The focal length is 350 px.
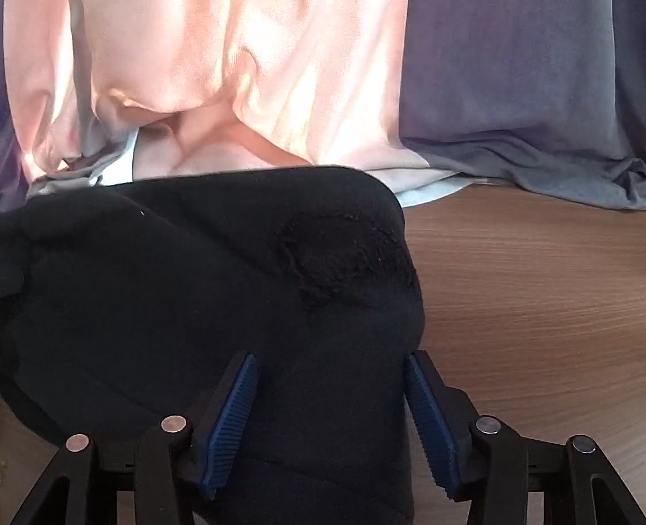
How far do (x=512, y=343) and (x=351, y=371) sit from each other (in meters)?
0.20

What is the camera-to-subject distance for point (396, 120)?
363 mm

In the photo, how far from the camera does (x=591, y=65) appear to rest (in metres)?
0.23

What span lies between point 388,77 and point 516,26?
0.491ft

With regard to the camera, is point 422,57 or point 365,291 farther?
point 422,57

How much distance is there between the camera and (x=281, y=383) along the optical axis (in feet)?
0.36

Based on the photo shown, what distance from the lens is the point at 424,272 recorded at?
0.31 metres

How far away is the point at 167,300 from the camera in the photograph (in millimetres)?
126

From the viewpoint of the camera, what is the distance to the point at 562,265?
0.993 feet

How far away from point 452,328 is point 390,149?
8.60 inches

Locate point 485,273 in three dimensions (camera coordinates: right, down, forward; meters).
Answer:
(0.152, 0.010, 0.302)

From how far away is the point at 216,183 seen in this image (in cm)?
14.1

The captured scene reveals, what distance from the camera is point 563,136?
322 mm

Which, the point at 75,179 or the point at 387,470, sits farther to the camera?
the point at 75,179

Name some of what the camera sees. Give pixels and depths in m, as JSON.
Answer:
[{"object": "pants", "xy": [212, 303], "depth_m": 0.127}, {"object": "wooden counter", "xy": [577, 316], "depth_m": 0.257}]

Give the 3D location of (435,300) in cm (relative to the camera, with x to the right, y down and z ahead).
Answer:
(9.5, 3.3, 28.3)

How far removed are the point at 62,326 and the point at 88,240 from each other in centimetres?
4.0

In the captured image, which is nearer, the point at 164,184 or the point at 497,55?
the point at 164,184
